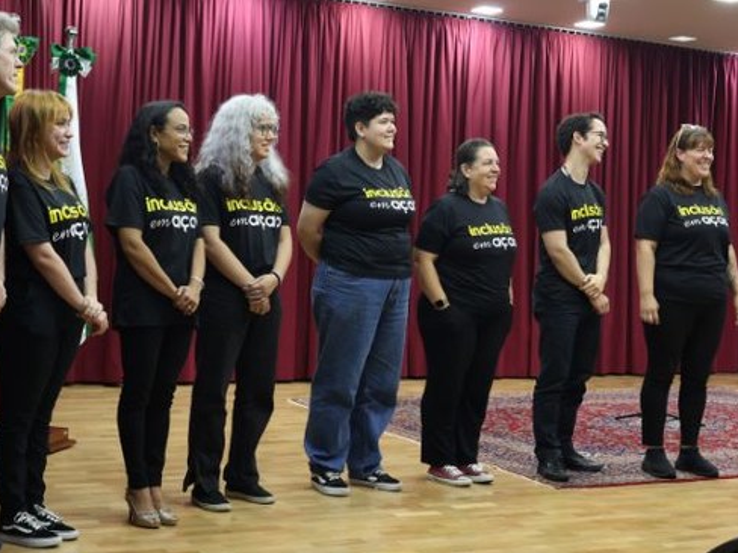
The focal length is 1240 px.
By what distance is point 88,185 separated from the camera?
749 cm

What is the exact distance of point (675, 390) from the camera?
8.09 meters

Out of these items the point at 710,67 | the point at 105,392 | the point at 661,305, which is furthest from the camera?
the point at 710,67

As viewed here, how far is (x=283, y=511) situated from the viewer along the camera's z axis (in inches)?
166

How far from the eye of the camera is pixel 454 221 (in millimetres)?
4633

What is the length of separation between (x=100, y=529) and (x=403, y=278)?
1405 millimetres

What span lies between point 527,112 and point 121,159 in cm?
562

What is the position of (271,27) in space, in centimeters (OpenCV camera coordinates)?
(-64, -163, 810)

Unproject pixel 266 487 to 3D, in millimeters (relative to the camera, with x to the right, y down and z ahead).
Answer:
(-382, 789, 4632)

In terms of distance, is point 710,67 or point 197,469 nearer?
point 197,469

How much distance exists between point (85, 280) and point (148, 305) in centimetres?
21

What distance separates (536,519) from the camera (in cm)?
425

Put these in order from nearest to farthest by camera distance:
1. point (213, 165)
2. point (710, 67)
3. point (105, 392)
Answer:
point (213, 165)
point (105, 392)
point (710, 67)

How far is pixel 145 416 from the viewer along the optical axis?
390 cm

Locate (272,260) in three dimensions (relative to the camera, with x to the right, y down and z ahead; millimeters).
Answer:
(-326, -54, 4207)

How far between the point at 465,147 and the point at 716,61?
5873mm

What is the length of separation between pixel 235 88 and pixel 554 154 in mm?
2586

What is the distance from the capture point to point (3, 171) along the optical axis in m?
3.27

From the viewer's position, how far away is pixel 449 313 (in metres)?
4.60

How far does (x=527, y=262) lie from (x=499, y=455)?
12.7 ft

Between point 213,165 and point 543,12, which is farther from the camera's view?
point 543,12

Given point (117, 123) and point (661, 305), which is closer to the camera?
point (661, 305)

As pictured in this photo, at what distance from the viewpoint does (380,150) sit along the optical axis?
176 inches
